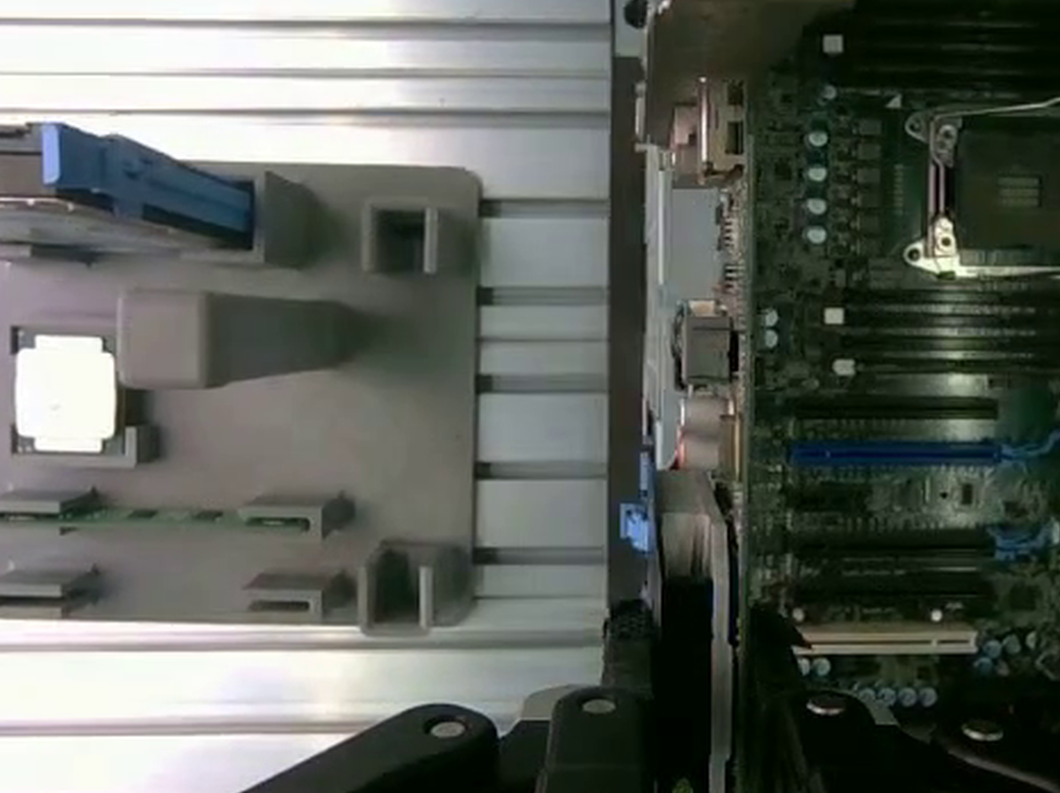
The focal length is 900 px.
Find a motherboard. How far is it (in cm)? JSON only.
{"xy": [1024, 226], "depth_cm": 39.3}
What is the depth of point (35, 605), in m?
0.376
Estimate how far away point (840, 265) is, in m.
0.391
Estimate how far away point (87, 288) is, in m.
0.393
